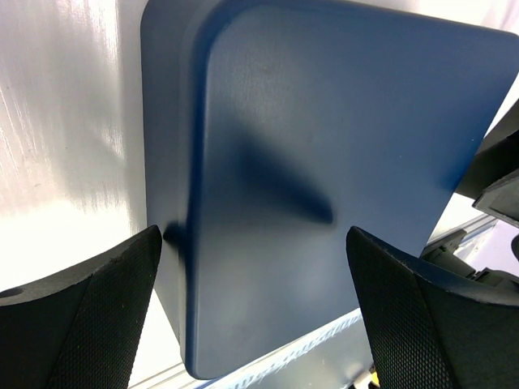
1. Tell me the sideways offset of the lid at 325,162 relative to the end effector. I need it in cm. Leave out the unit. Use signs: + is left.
-2.9
